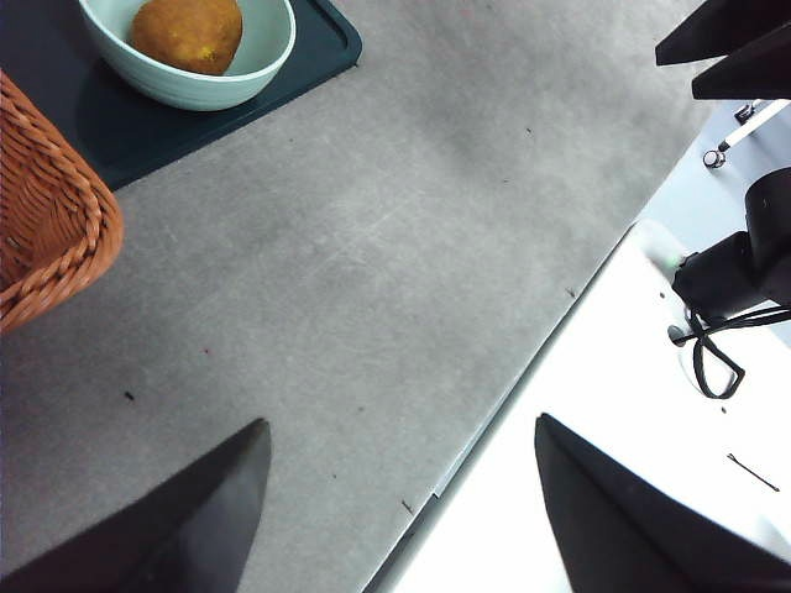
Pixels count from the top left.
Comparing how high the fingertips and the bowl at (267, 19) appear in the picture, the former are lower.
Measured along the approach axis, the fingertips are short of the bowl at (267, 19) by 29.8 cm.
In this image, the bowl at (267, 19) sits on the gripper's left.
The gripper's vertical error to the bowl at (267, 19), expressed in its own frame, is 11.2 cm up.
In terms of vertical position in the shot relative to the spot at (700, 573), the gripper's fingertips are further up.
